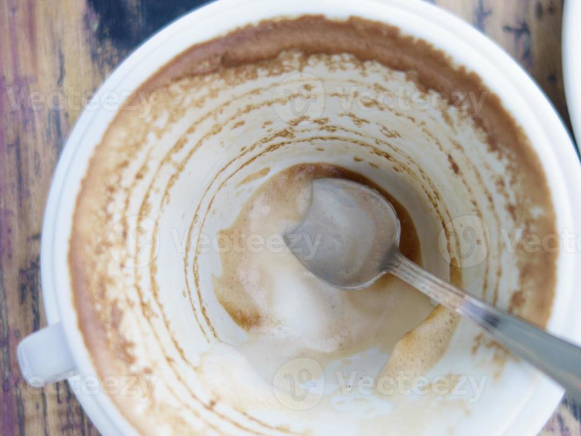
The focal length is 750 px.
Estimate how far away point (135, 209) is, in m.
0.166
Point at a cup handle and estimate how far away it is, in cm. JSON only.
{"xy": [46, 357], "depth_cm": 15.6}
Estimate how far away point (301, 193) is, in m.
0.215
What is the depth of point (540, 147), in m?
0.150
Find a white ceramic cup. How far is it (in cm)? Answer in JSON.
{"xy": [520, 380], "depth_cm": 15.2}
